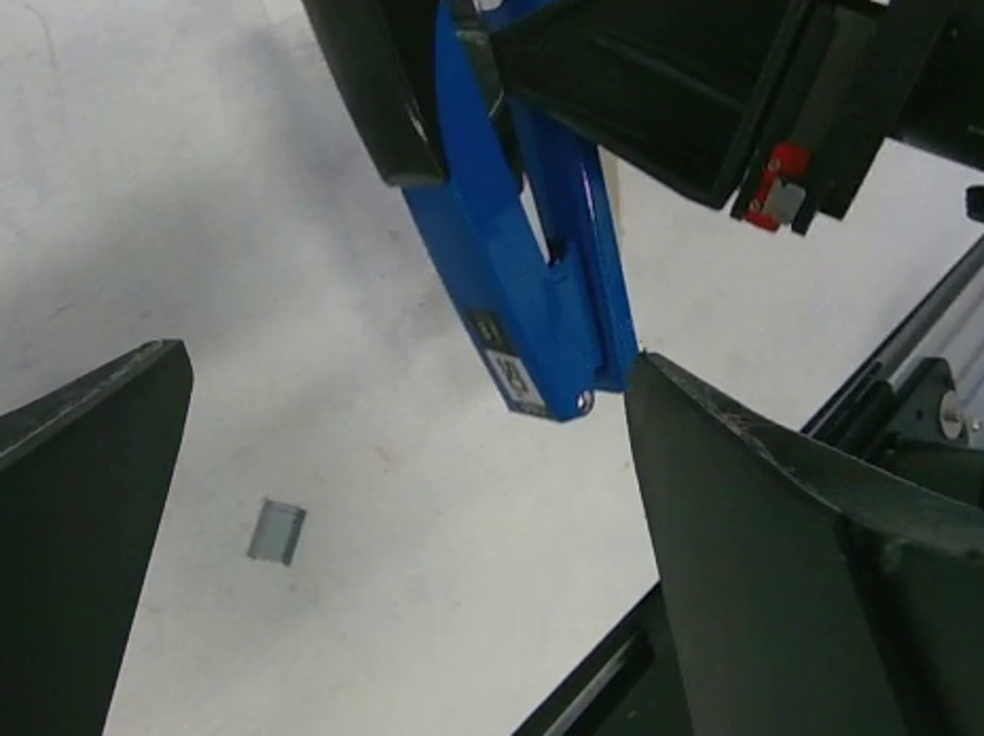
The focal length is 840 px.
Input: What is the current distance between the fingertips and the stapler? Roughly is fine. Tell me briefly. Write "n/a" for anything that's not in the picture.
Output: It's 8 cm.
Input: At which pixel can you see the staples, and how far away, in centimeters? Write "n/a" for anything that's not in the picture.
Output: (278, 531), 26 cm
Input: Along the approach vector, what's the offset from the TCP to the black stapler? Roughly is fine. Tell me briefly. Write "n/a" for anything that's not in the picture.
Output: n/a
